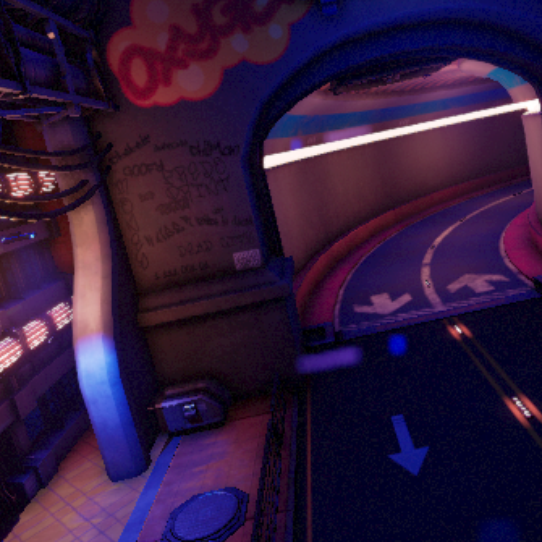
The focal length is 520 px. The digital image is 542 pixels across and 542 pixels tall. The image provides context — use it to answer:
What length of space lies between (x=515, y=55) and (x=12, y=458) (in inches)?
866

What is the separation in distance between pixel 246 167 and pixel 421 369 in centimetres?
966

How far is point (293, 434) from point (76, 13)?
1390cm

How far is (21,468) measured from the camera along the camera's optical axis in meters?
16.9

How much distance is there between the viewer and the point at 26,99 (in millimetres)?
13659

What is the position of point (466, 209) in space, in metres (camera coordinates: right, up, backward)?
(18.08, 5.69, -45.30)

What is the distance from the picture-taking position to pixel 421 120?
4891 centimetres

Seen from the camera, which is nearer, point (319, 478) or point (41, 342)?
point (319, 478)

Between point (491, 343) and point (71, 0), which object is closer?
point (71, 0)

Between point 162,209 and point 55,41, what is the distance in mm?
6176

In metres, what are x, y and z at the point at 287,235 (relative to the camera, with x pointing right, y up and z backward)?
(1.07, 2.12, -29.67)

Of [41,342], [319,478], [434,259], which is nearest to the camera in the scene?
[319,478]

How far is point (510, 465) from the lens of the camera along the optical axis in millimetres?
12370

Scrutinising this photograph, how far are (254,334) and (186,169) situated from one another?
621 cm

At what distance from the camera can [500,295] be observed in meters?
23.1

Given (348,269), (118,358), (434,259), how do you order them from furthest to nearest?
(348,269) → (434,259) → (118,358)

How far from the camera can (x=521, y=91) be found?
2420cm

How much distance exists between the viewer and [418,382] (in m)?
17.4

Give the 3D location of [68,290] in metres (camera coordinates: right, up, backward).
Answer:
(-7.51, -0.63, -21.04)

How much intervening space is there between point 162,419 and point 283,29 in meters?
13.4

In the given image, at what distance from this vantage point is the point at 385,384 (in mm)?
17974

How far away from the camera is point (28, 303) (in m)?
18.4

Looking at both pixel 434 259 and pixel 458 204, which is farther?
pixel 458 204
